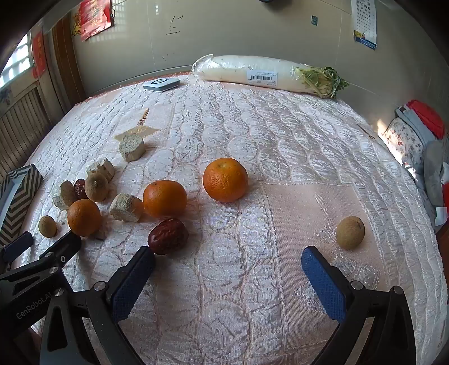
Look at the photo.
Query: If the pale sugarcane chunk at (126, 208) had been mistakenly moved to exactly where the orange at (225, 178) is, which way would it need to go back in the image, left or right?
Result: left
Query: In a left-right mirrored copy of the photo, which side of the pale sugarcane chunk is the orange at (225, 178) on, right or left?
Result: left
